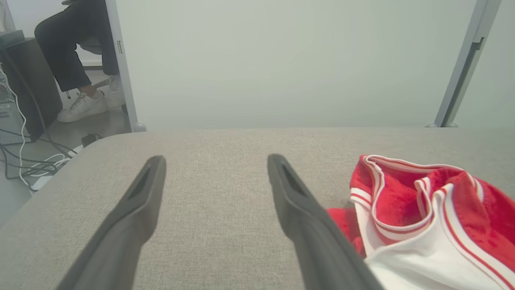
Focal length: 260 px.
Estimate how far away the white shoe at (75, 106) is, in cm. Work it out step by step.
True size ≈ 28.4 cm
Opposite edges: (60, 112), (104, 98)
Apparent size = √((104 - 60)² + (112 - 98)²) = 46 px
Distance from the camera = focal length · true size / apparent size = 260 · 28.4 / 46 = 160.5 cm
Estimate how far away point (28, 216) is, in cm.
33.1
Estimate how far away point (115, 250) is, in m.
0.063
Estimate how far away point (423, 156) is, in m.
0.388
